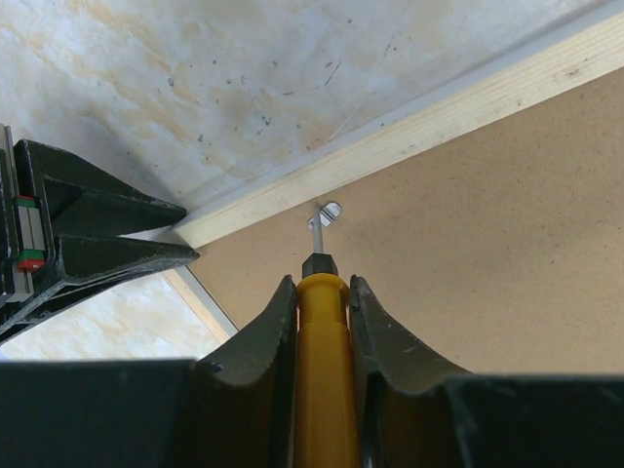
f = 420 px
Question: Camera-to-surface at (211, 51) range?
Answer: 0.188m.

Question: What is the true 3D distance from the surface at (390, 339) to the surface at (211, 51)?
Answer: 0.155m.

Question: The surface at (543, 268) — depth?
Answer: 0.174m.

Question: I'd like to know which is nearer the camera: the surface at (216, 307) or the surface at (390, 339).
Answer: The surface at (390, 339).

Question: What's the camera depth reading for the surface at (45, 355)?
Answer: 0.446m.

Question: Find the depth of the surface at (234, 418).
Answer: 0.050m.

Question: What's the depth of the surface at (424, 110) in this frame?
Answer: 0.158m.

